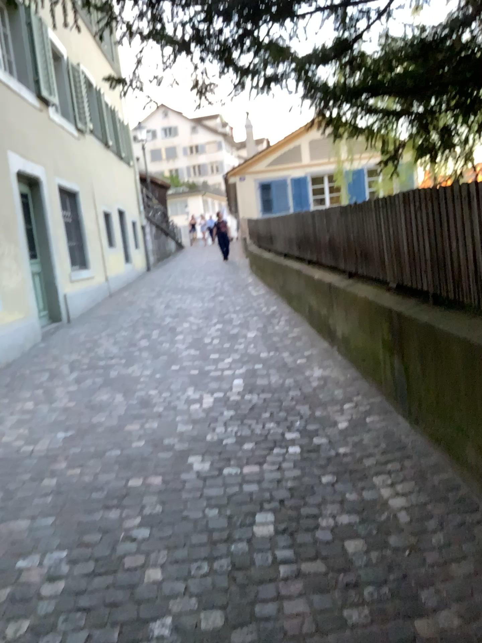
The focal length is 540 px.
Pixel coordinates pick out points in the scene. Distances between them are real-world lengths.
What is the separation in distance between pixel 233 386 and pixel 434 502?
2.24 meters

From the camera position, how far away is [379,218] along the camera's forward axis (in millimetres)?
3715

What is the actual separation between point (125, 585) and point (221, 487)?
84 cm

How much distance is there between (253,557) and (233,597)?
9.9 inches

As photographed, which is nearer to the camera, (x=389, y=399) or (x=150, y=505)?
(x=150, y=505)

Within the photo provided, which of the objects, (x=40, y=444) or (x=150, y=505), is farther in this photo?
(x=40, y=444)

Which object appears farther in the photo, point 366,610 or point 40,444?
point 40,444

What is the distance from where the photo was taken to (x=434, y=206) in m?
2.77

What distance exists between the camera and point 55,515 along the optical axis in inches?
107

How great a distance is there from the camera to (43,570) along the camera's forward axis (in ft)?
7.54

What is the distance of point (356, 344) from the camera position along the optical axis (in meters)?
4.40

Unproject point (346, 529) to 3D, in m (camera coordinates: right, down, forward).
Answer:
(0.48, 0.97, 2.43)

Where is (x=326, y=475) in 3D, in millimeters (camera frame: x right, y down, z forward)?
(475, 879, 2951)

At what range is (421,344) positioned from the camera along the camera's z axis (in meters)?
2.95

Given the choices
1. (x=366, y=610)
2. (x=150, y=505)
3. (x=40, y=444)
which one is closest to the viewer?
(x=366, y=610)

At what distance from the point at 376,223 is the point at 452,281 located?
1.13 metres

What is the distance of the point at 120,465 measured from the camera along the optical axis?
3.25m

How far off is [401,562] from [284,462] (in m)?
1.06

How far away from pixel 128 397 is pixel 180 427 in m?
0.89

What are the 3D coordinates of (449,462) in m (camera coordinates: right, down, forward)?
(1.08, 0.76, 2.77)

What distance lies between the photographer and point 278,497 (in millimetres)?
2752

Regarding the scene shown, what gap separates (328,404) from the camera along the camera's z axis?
3.98m

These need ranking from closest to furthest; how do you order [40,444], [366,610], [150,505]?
[366,610] → [150,505] → [40,444]
